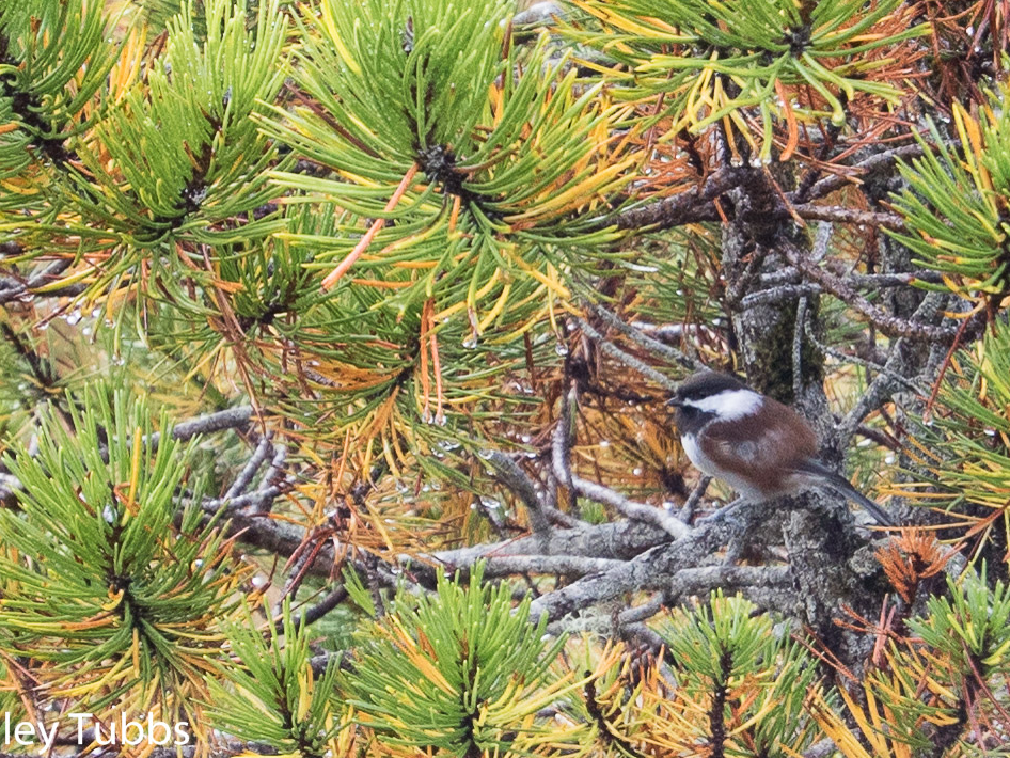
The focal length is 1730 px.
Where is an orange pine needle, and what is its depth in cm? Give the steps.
Pixel: (369, 233)
Edges: (325, 289), (416, 162)
Size in pixels = √((416 − 325)² + (289 − 162)²) = 156 px
Physical size ≈ 4.9 cm
Distance from the camera = focal length × physical size / size in pixels = 1730 × 4.9 / 156 = 54.3 cm
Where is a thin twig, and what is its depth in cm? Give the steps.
Pixel: (864, 303)
Edges: (776, 250), (947, 343)
Size in pixels = √((947 − 776)² + (343 − 250)²) = 195 px
Physical size ≈ 7.5 cm
Distance from the camera = focal length × physical size / size in pixels = 1730 × 7.5 / 195 = 66.5 cm
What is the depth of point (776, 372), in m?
0.86
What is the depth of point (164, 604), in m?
0.63
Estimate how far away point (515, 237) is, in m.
0.57
